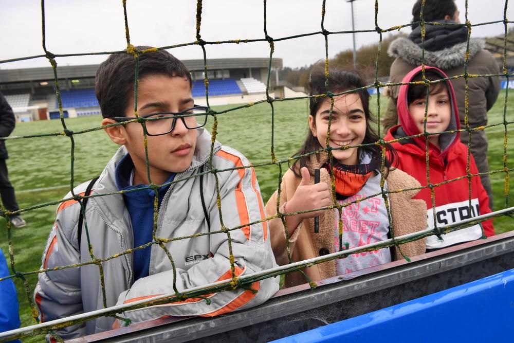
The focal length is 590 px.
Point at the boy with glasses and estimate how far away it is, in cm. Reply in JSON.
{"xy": [168, 205], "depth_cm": 107.4}
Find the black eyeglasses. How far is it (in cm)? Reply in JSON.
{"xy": [170, 120], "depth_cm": 104.3}
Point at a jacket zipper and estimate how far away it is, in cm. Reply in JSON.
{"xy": [169, 191], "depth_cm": 108.2}
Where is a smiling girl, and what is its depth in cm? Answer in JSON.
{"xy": [347, 188], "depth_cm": 127.2}
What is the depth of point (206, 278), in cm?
100.3
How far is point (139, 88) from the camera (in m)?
1.045
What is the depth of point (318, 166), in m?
1.296
